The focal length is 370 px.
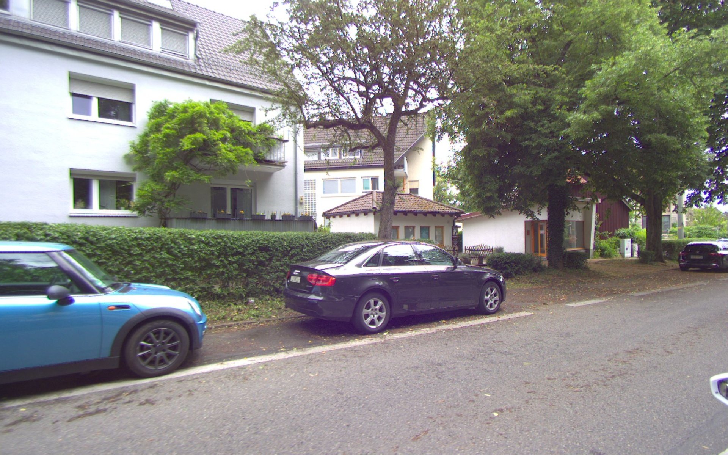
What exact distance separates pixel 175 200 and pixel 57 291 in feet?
28.2

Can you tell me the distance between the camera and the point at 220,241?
278 inches

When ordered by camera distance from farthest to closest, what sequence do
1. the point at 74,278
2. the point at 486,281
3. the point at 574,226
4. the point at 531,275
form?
1. the point at 574,226
2. the point at 531,275
3. the point at 486,281
4. the point at 74,278

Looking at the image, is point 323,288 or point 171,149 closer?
point 323,288

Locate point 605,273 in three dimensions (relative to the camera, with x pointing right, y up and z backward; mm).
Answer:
(9438, -1654, -14751)

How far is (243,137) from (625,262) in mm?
19559

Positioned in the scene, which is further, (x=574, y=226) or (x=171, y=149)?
(x=574, y=226)

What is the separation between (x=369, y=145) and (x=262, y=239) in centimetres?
546

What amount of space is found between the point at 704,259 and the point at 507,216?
10573mm

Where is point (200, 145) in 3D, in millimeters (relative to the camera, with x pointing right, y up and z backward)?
(-5472, 2684, -12304)

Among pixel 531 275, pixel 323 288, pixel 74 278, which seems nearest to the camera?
pixel 74 278

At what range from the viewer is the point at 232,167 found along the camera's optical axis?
1269 centimetres

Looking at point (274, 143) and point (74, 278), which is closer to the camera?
point (74, 278)

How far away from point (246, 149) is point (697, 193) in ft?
74.2

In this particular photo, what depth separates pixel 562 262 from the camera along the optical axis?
50.6 feet

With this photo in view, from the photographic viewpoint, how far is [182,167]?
1128cm

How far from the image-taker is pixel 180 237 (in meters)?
6.72

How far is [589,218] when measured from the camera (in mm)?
26600

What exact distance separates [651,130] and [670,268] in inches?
414

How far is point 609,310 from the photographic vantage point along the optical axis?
734 centimetres

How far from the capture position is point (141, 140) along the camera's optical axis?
1208 centimetres

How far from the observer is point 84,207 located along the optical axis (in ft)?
39.0

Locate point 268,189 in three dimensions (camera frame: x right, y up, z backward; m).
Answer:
(-4.02, 1.60, -15.26)
